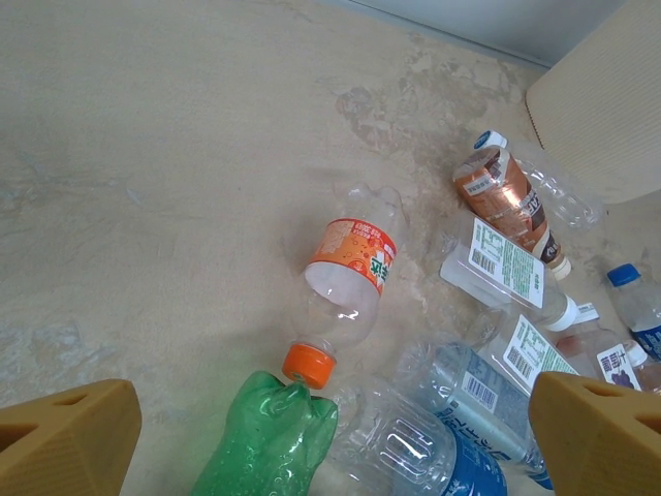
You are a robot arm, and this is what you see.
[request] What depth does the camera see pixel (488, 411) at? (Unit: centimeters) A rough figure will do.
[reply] 29 cm
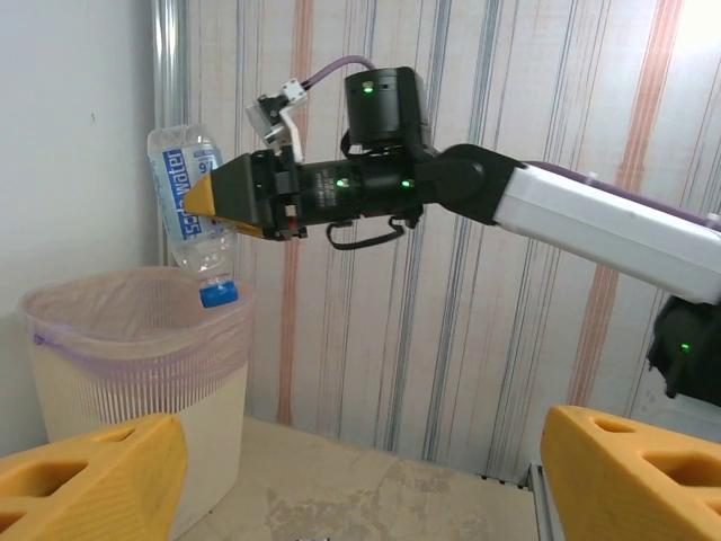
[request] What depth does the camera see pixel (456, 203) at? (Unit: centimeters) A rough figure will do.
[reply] 38 cm
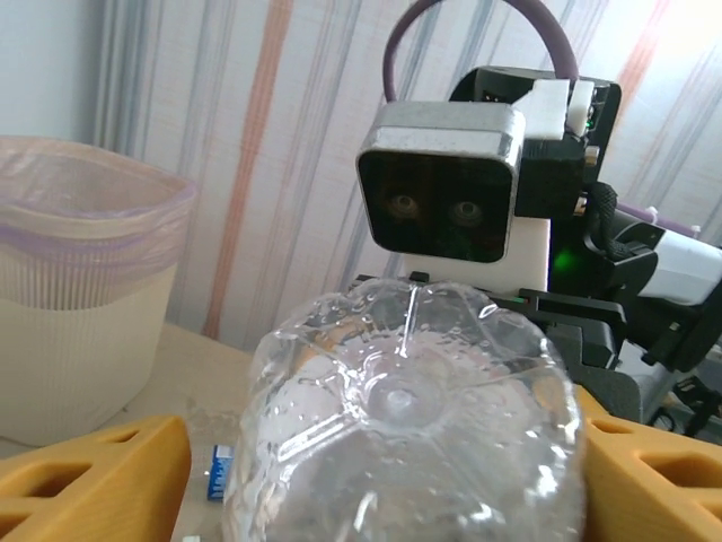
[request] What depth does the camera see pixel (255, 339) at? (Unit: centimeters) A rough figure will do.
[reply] 86 cm
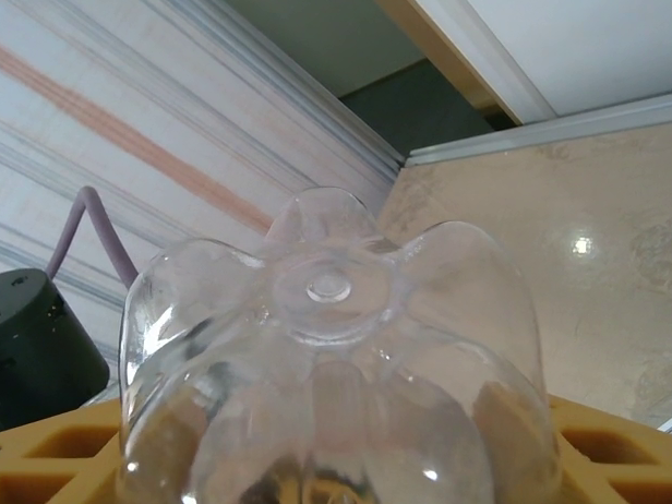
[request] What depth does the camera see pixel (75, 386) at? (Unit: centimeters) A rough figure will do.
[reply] 18 cm
